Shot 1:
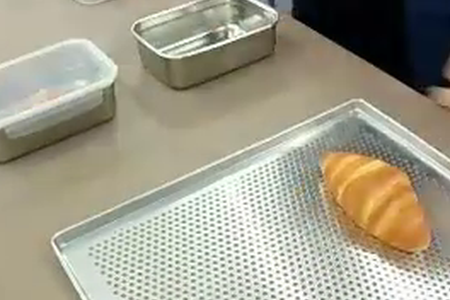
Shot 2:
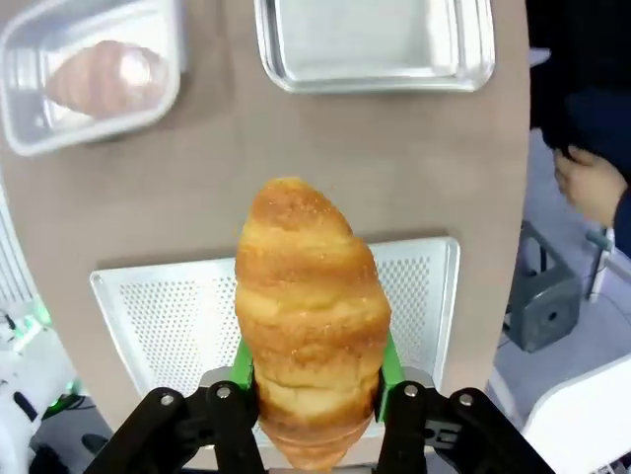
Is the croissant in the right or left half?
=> left
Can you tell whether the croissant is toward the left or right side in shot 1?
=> right
